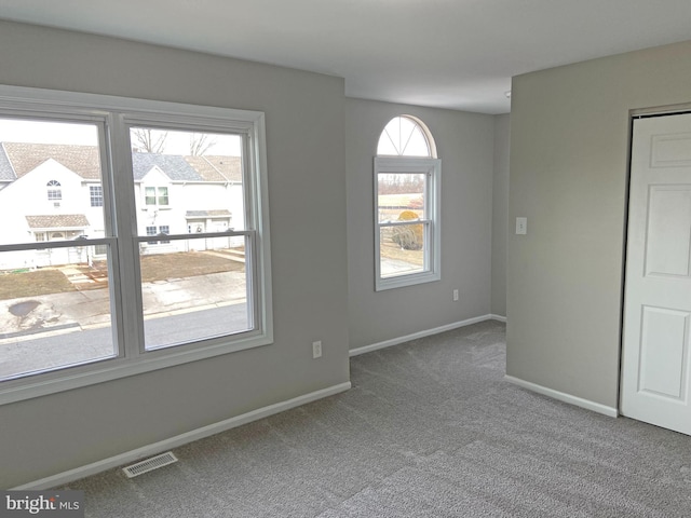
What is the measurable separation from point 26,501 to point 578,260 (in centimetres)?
345

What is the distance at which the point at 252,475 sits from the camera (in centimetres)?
262

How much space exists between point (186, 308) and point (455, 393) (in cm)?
200

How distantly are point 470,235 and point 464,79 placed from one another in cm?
211

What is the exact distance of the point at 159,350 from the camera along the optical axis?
287 centimetres

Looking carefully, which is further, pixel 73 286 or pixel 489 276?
pixel 489 276

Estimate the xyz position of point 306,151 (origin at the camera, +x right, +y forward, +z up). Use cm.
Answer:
(-27, 335, 73)

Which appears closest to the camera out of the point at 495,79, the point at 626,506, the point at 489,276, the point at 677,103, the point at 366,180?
the point at 626,506

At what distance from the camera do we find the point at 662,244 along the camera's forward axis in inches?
116

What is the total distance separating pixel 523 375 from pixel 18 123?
3.55 meters

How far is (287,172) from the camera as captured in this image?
3271 millimetres

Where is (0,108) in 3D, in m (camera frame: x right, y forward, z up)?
(-1.60, 2.29, 0.70)

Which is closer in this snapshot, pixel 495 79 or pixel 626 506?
pixel 626 506

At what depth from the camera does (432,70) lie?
3.33m

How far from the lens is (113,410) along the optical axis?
2.71 meters

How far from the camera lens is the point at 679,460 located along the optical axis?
2682 mm

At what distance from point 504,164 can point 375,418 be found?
130 inches

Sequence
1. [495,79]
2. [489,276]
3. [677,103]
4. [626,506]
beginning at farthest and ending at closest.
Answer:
[489,276]
[495,79]
[677,103]
[626,506]

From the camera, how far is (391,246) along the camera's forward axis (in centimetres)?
475

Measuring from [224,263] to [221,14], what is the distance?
1.48 metres

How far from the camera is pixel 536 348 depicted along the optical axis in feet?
11.9

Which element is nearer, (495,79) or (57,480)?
(57,480)

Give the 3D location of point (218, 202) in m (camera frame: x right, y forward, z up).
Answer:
(-0.79, 3.08, 0.35)
